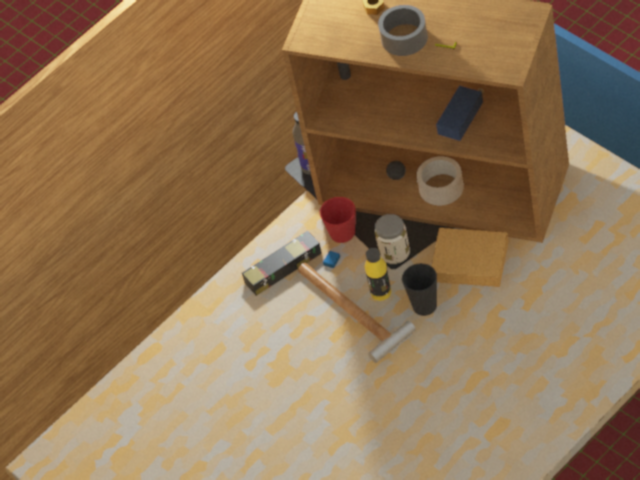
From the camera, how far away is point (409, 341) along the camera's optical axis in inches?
211.83

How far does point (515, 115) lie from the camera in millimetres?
5369

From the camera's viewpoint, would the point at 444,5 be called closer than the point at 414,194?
Yes

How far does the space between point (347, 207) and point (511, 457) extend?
2.318ft

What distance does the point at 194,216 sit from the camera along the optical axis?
19.594ft

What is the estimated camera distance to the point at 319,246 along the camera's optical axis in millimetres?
5532

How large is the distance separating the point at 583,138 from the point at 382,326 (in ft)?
2.126

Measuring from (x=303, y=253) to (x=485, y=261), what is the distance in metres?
0.390

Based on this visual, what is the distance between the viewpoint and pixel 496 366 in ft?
17.424

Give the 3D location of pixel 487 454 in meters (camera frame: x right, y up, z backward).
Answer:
(0.334, -0.428, -5.185)

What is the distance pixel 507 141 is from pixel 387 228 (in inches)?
12.64

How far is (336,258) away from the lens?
5522 millimetres

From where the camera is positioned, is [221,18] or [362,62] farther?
[221,18]

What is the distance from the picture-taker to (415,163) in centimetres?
565.1

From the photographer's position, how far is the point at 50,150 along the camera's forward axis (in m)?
5.450

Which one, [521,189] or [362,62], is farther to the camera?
[521,189]

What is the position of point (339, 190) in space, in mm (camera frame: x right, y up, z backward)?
(42, 107, -5635)
